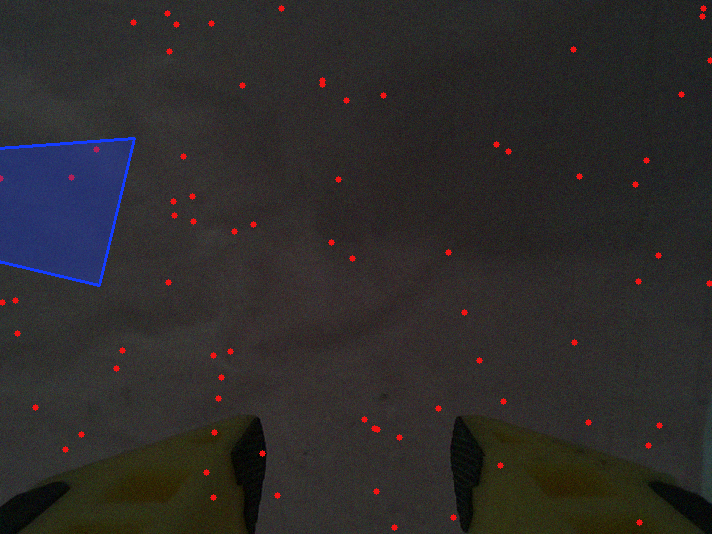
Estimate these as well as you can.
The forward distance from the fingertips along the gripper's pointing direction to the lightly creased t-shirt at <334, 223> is 9.7 cm.
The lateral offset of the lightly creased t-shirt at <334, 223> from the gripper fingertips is 0.9 cm to the left.
